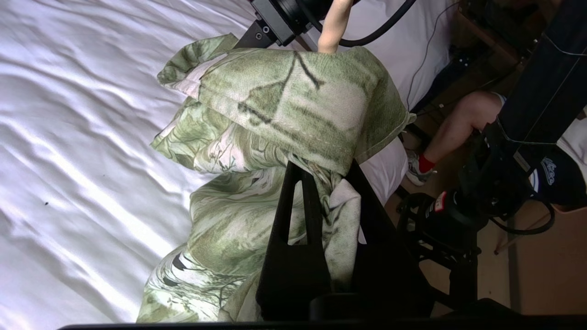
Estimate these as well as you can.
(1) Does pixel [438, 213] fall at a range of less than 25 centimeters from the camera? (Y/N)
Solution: N
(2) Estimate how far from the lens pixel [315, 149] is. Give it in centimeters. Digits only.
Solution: 12.6
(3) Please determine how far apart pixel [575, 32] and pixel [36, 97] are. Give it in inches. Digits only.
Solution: 23.1
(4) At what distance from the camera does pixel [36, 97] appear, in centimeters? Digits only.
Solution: 36.2
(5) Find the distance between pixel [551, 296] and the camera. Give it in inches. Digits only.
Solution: 50.3
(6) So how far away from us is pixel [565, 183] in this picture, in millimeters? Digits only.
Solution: 1049
